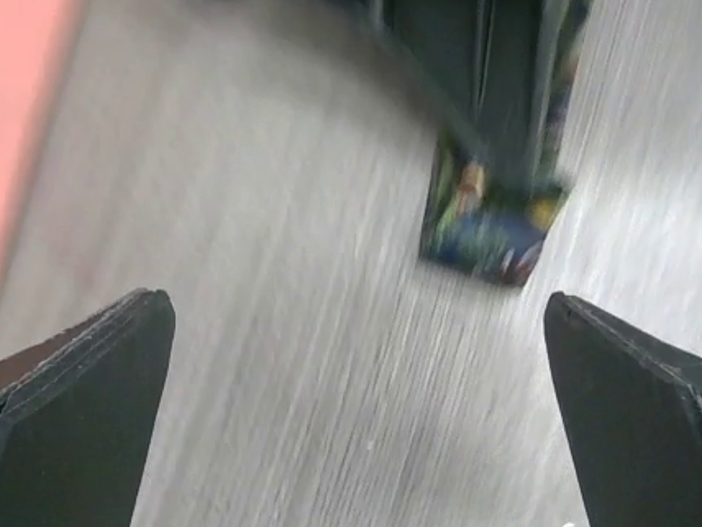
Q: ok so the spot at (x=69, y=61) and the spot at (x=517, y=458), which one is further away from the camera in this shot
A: the spot at (x=69, y=61)
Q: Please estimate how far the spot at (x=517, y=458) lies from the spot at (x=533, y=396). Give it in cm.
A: roughly 2.4 cm
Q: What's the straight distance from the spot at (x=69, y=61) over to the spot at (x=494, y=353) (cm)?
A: roughly 23.3 cm
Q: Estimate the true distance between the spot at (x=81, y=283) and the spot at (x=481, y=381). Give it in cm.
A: roughly 17.4 cm
